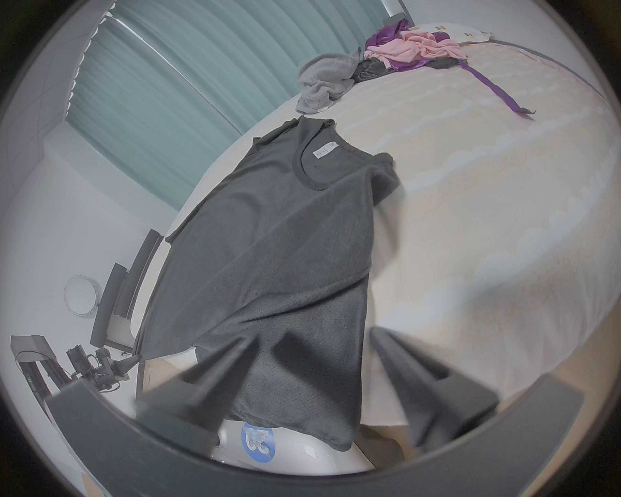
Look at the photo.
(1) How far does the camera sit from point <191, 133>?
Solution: 128.9 centimeters
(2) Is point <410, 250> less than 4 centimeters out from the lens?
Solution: no
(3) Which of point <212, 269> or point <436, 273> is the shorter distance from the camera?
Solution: point <436, 273>
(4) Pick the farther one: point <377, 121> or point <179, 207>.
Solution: point <179, 207>
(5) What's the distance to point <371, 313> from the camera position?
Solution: 8.8 centimeters
